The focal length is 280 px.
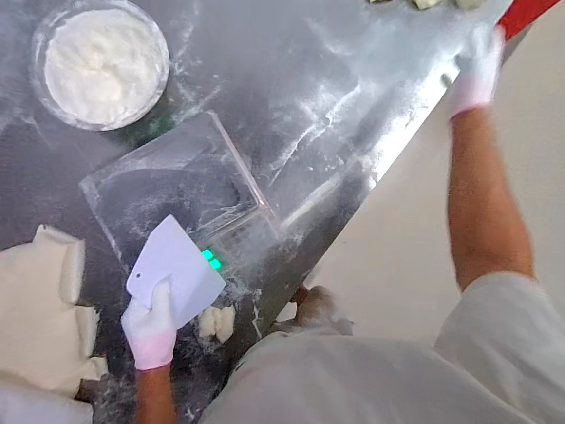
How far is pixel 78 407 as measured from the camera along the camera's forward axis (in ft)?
2.190

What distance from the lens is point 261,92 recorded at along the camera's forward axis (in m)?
0.684

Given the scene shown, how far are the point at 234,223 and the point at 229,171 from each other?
0.108 m

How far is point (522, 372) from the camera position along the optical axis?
0.224 meters

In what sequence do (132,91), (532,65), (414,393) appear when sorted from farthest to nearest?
(532,65), (132,91), (414,393)

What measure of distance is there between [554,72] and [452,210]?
54.08 inches

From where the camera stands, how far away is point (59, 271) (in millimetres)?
649

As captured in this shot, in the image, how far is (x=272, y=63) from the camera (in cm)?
68.7

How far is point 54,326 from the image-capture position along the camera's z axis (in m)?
0.652

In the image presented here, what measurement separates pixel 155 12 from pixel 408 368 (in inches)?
34.78

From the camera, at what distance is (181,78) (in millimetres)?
680

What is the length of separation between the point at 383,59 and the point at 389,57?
18mm

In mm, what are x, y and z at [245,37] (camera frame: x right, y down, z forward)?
(-93, -433, 687)

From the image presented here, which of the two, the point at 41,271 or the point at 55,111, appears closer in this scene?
the point at 55,111

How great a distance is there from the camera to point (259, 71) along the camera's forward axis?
68.5cm

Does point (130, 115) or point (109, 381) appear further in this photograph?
point (109, 381)

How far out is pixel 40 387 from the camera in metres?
0.632

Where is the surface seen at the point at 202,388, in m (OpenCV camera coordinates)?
(-0.191, 0.423, 0.662)

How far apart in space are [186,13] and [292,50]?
27.8 centimetres

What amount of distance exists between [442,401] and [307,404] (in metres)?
0.142

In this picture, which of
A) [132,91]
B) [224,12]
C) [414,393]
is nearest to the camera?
[414,393]

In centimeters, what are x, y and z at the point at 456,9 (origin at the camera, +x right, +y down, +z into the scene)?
(44.8, -52.2, 71.2)

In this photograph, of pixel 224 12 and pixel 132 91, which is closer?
pixel 132 91
